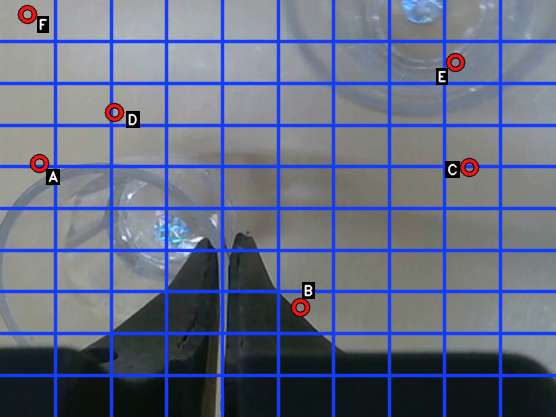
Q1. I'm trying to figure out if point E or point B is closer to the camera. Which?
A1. point E

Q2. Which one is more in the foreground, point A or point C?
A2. point C

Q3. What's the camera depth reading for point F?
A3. 228 millimeters

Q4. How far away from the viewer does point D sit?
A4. 226 millimeters

